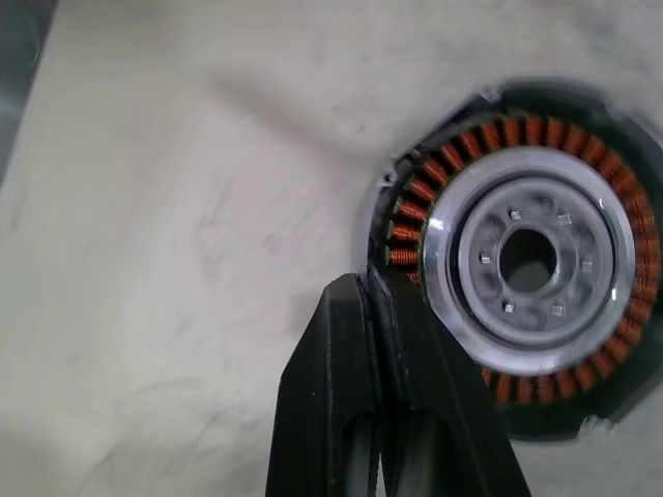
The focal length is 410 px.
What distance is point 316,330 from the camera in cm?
7.3

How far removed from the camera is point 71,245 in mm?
120

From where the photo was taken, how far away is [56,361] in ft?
0.39

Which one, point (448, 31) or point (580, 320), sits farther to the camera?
point (448, 31)

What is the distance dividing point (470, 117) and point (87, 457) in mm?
154

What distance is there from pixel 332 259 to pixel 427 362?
0.07 metres

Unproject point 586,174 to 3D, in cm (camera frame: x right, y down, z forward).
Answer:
(6.9, -1.9, 10.8)

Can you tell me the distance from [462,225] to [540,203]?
2.2 centimetres

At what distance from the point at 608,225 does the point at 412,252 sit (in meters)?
0.05

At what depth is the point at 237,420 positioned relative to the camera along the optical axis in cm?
12.4

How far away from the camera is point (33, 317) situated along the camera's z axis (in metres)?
0.12

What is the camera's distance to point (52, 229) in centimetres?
11.9

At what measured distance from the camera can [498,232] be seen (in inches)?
4.27

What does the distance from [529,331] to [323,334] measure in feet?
0.21

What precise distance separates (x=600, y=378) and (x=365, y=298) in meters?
0.07

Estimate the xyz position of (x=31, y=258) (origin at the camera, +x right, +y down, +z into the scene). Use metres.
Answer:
(-0.086, 0.003, 0.119)

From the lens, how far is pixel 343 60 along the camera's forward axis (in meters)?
0.12

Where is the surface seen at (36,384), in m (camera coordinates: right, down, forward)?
(-0.085, 0.040, 0.119)

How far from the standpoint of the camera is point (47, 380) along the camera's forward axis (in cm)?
12.0
